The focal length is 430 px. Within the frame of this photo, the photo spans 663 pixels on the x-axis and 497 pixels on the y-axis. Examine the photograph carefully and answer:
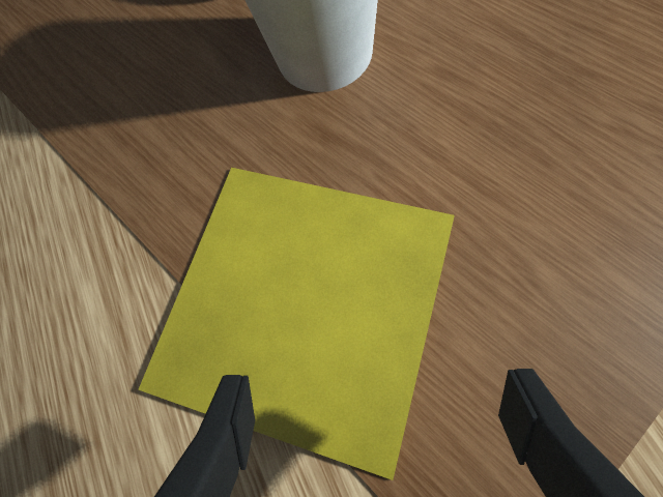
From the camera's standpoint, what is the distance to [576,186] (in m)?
0.189

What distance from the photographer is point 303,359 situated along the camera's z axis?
0.177 metres

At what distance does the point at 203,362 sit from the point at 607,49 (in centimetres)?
24.1

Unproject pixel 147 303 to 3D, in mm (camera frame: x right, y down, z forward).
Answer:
(-84, 25, 198)

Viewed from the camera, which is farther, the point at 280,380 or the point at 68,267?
the point at 68,267

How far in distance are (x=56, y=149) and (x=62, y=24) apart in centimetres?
9.4

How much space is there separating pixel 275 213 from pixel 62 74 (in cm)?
16.5

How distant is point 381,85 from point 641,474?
19.6 centimetres

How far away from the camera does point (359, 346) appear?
0.576 feet

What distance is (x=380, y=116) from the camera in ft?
0.704

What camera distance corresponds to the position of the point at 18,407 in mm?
189

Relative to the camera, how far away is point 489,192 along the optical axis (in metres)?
0.194

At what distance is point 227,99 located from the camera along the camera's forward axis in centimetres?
23.1

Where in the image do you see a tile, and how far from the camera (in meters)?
[308,315], 0.183 meters

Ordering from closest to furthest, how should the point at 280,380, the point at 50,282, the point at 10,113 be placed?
1. the point at 280,380
2. the point at 50,282
3. the point at 10,113

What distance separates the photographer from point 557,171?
0.193 metres

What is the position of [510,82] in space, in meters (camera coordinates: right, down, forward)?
(0.088, -0.082, 0.212)

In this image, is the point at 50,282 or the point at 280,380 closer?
the point at 280,380
